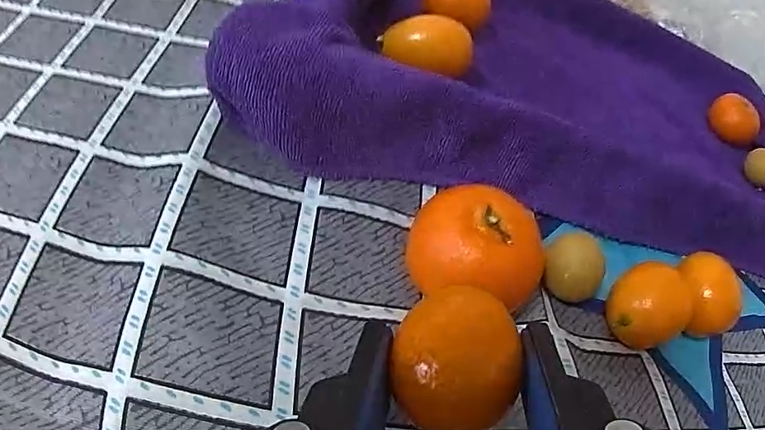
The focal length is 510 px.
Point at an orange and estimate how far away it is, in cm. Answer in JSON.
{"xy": [479, 236], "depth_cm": 13.9}
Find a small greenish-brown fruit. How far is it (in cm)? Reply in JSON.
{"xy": [575, 262], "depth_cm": 16.8}
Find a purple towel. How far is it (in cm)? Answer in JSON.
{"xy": [579, 106], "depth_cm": 27.4}
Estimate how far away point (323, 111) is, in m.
0.16
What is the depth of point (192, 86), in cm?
18.1
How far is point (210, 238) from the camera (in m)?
0.14
